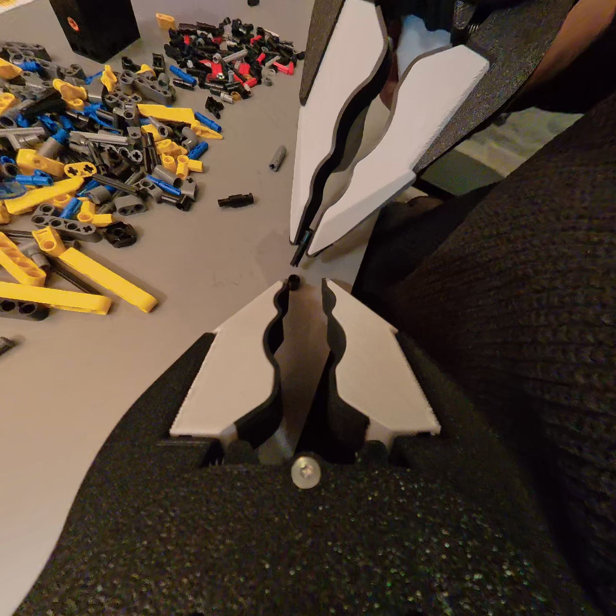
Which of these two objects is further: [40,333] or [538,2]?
[40,333]

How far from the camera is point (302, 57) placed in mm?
273

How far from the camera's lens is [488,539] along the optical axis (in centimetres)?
4.3

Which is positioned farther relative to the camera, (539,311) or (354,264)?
(354,264)

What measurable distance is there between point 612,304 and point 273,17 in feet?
1.375

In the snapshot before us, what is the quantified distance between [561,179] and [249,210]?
17.8 centimetres

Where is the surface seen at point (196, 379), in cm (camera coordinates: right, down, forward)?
(-3.3, 2.1, 7.6)

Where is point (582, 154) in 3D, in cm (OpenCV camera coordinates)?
(13.8, -7.7, 13.0)

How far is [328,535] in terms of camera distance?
4.4 centimetres

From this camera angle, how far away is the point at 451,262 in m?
0.161

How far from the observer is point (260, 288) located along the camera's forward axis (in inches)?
6.35

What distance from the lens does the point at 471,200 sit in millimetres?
204

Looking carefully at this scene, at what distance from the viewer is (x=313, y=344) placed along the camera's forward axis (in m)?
0.154

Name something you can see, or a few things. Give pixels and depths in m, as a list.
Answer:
- grey table (200,266): 0.159 m
- loose black pin (235,200): 0.176 m
- dark knitted sleeve (500,316): 0.106 m
- black box (97,26): 0.197 m

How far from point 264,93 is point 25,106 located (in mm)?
173

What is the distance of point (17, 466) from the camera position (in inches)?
4.17

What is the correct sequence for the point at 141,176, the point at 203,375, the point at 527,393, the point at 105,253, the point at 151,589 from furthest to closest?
the point at 141,176 → the point at 105,253 → the point at 527,393 → the point at 203,375 → the point at 151,589

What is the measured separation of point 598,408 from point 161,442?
0.446ft
